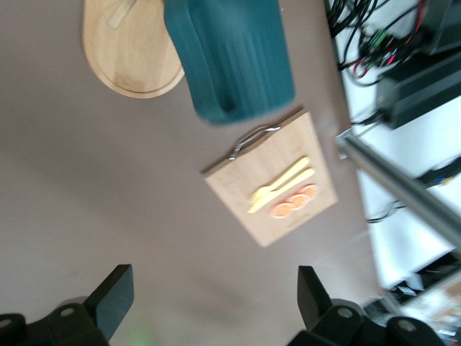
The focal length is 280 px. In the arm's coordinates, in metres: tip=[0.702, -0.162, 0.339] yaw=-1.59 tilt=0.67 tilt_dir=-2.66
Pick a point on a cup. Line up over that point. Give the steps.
Cup: at (230, 58)
Where the gripper would land: (143, 90)
Offset right in the image ≈ 0.044 m
Offset up in the image ≈ 0.101 m
Image right, in the arm's axes = (cos(yaw), sin(yaw)) = (cos(-1.59), sin(-1.59)) = (-0.019, -1.000)
Image up, in the arm's axes = (-sin(yaw), cos(yaw)) = (1.000, -0.019)
Move = offset right * image right + offset up * image up = 0.044 * (-0.019, -1.000) + 0.101 * (1.000, -0.019) = (0.100, -0.046) m
Goal = tip + move = (0.702, -0.162) + (0.100, -0.046) = (0.802, -0.208) m
Distance to move = sqrt(0.100^2 + (-0.046)^2) = 0.110 m
Lined up to begin with (within 0.02 m)? 0.110 >= 0.02, so no
